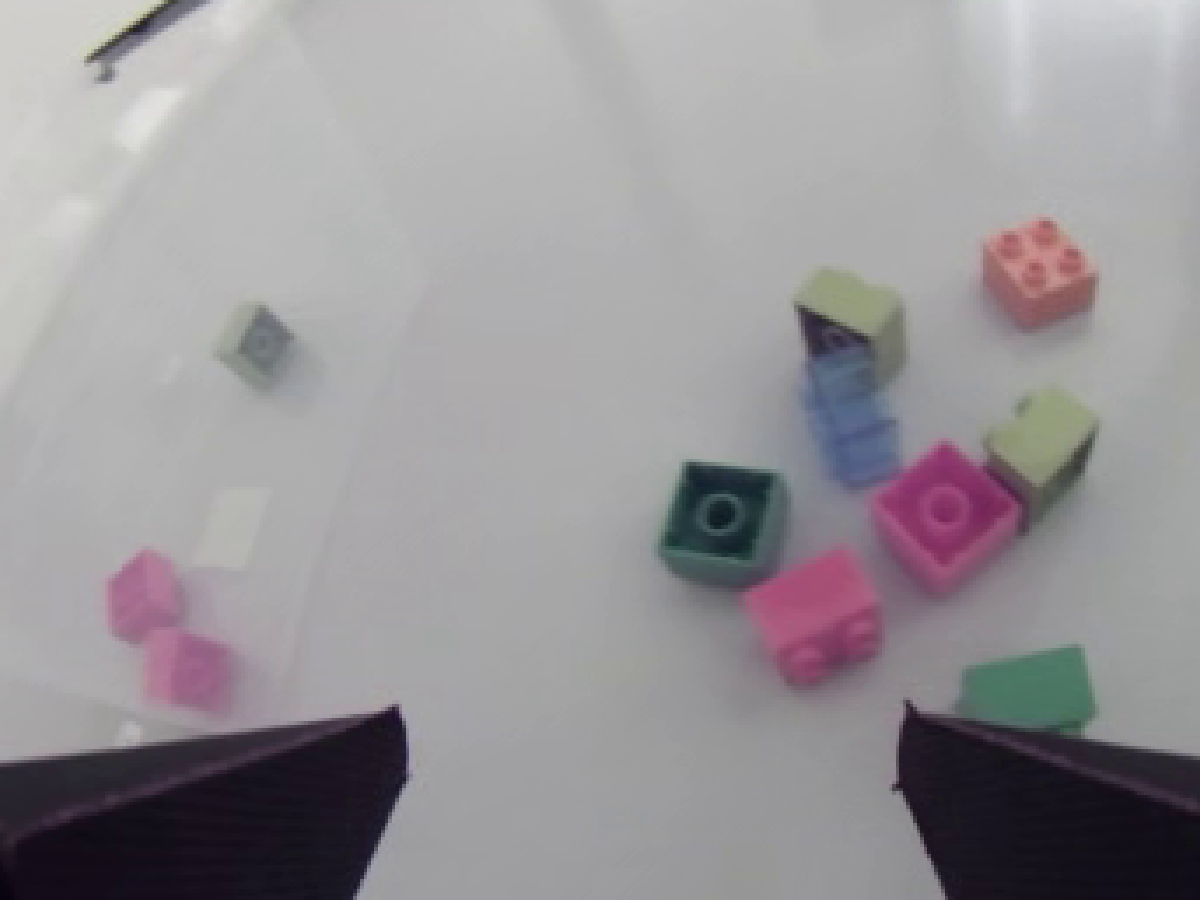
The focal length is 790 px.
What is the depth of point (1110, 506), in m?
0.216
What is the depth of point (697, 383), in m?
0.283
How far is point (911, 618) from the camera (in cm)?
22.3
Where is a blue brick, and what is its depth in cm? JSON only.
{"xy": [848, 411], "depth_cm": 22.5}
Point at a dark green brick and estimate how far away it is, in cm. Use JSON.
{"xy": [725, 520], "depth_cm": 24.2}
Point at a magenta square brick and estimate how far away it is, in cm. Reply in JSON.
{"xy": [942, 513], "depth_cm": 21.8}
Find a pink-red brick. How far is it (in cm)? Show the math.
Location: (813, 611)
Opposite edges: (763, 646), (872, 591)
Apparent size = √((872 − 763)² + (646 − 591)²) = 122 px
Actual size ≈ 3.2 cm
Depth = focal length × actual size / apparent size = 790 × 3.2 / 122 = 20.7 cm
